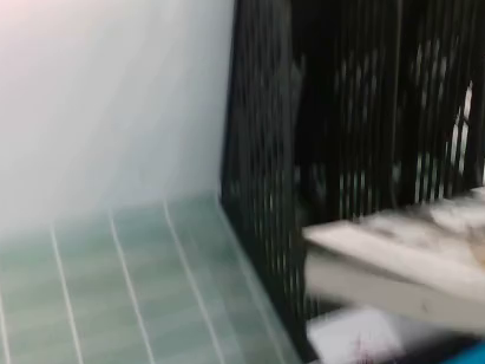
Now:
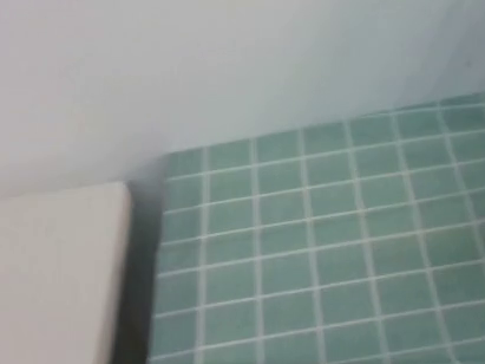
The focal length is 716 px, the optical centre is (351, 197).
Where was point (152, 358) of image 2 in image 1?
out of view
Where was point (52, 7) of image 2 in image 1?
out of view
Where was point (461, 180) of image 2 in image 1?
[140, 318]
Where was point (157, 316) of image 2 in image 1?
out of view
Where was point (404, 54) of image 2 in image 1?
[59, 170]
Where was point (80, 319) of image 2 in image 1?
out of view
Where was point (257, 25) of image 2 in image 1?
out of view
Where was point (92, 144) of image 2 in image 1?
out of view
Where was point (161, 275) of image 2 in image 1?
out of view
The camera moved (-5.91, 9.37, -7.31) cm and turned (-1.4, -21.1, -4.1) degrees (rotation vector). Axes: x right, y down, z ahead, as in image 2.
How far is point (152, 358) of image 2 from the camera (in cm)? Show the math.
In image 1: out of view, so can't triangulate
Estimated depth ≈ 57.0 cm
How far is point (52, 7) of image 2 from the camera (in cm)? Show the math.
In image 1: out of view, so can't triangulate
Estimated depth ≈ 59.8 cm
